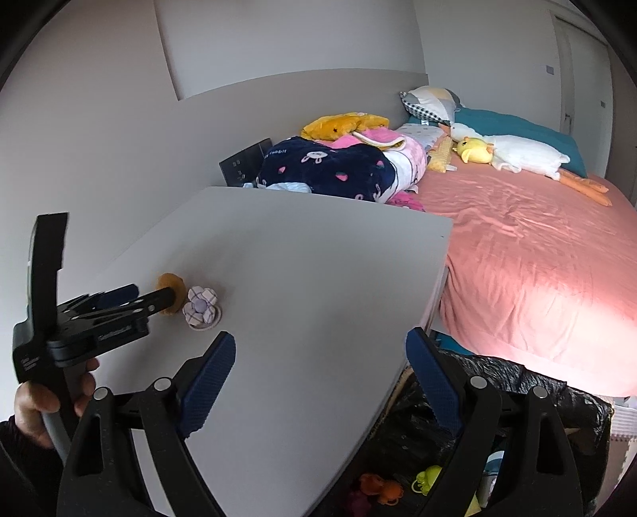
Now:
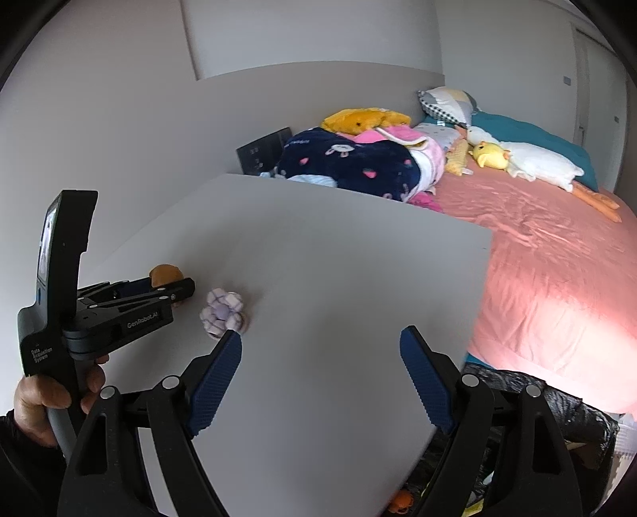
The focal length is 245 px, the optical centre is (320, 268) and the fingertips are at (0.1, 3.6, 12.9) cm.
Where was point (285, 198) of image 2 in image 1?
[264, 206]
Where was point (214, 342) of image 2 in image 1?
[207, 344]
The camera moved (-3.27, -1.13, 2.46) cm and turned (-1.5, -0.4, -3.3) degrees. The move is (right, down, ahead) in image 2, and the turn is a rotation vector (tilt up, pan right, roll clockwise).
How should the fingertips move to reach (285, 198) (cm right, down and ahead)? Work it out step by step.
Same point in image 1: (264, 206)
Lens distortion: too large to triangulate
Depth ≈ 32.6 cm
Right of the camera ≈ -4.8 cm
Down from the camera ≈ -9.7 cm
From the fingertips = (right, down, depth) - fingertips = (-4.8, -9.7, 32.6) - (0.1, 3.6, 12.9) = (-4.9, -13.3, 19.7) cm
Would the fingertips close on that exact spot? no
